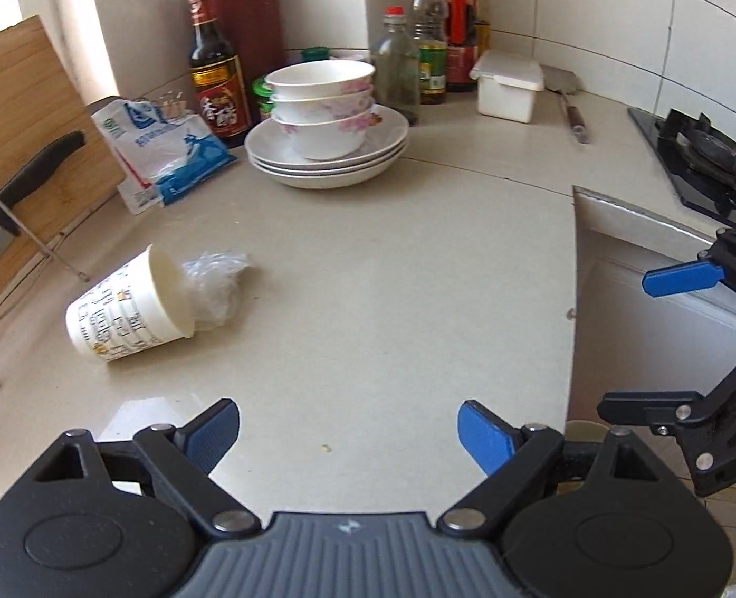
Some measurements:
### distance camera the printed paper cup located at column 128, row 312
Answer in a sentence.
Relative to the camera, the printed paper cup located at column 128, row 312 sits at a depth of 21.8 cm.

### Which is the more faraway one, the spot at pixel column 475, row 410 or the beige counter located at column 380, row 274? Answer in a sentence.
Seen from the camera, of the spot at pixel column 475, row 410 and the beige counter located at column 380, row 274 the further one is the beige counter located at column 380, row 274.

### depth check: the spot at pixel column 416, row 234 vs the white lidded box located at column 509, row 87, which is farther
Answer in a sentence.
Of the spot at pixel column 416, row 234 and the white lidded box located at column 509, row 87, the one with the larger depth is the white lidded box located at column 509, row 87.

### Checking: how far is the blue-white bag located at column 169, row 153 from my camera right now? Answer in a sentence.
Looking through the camera, the blue-white bag located at column 169, row 153 is about 39.0 cm away.

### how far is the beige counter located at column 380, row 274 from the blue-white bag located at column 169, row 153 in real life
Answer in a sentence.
The vector from the blue-white bag located at column 169, row 153 to the beige counter located at column 380, row 274 has a length of 29.1 cm.

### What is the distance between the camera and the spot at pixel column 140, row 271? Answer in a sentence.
From the lens, the spot at pixel column 140, row 271 is about 22.1 cm away.

